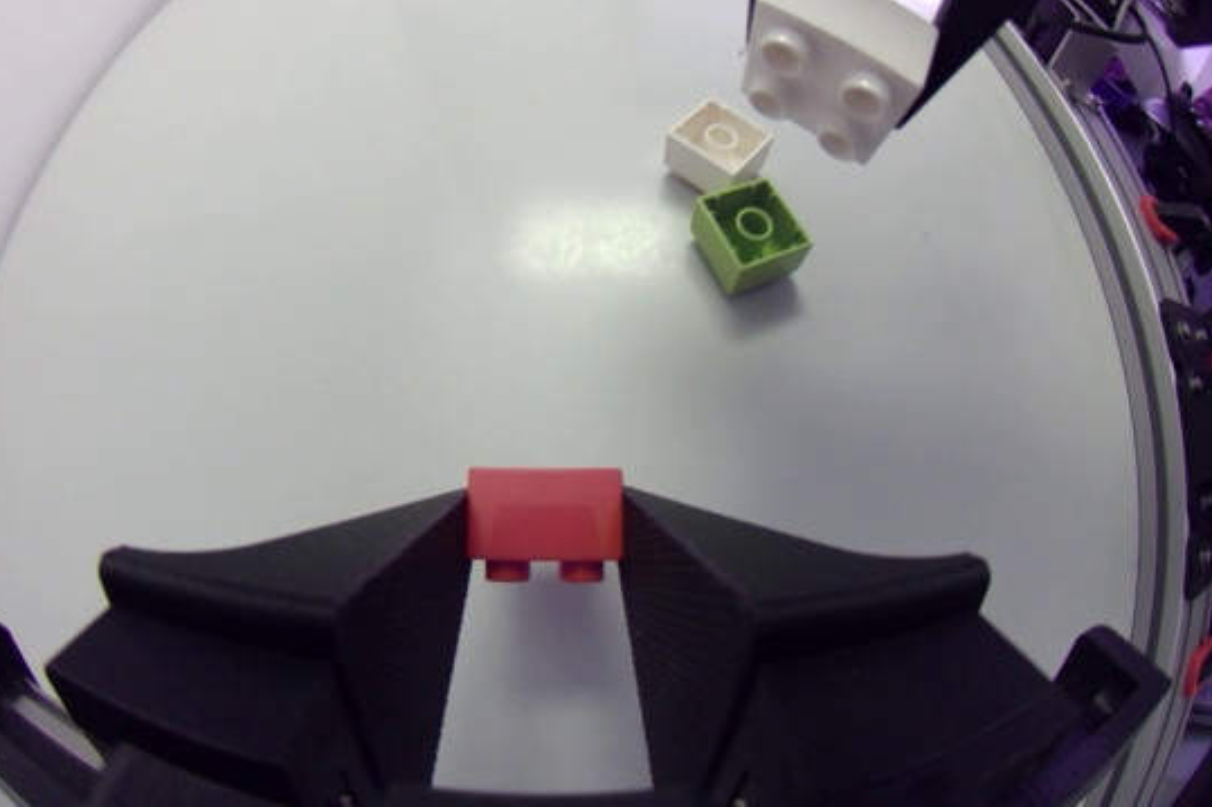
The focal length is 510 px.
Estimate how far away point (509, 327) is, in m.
0.180
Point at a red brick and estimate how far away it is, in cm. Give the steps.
Pixel: (545, 513)
Edge pixels: (544, 468), (544, 560)
Span in the image = 560 - 468 = 92 px
Real span ≈ 2.0 cm
Depth = focal length × real span / span in the image = 510 × 2.0 / 92 = 11.1 cm
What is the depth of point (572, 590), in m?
0.148
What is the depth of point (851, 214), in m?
0.181
